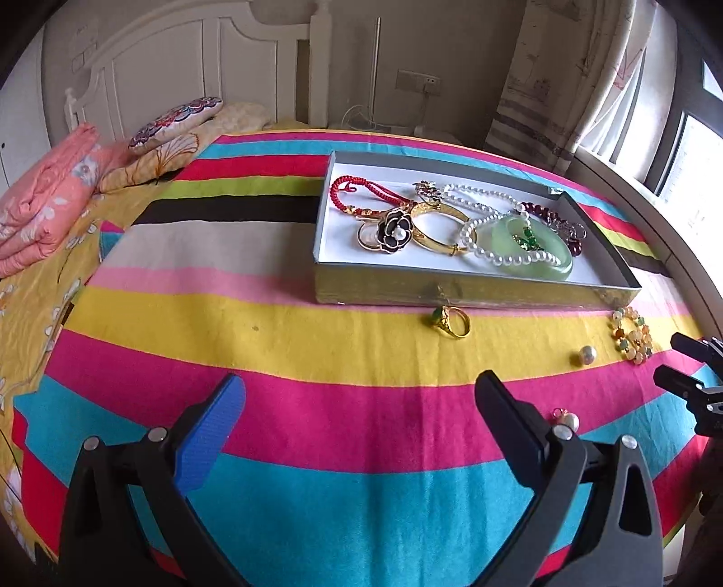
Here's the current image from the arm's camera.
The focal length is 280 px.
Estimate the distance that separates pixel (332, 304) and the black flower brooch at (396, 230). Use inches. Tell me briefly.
Around 2.5 inches.
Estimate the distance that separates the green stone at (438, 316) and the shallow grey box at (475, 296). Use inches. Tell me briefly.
Around 1.1 inches.
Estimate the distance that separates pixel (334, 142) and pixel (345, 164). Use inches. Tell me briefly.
Around 5.1 inches.
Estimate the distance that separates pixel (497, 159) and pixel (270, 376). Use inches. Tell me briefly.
Around 18.3 inches.
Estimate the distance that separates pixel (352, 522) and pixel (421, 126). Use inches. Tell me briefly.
Around 41.9 inches.
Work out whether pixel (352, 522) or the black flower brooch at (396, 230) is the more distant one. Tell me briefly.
Farther: the black flower brooch at (396, 230)
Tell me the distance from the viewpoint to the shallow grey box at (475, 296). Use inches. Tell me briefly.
Close to 6.2 inches.
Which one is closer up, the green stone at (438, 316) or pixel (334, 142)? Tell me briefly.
The green stone at (438, 316) is nearer the lens.
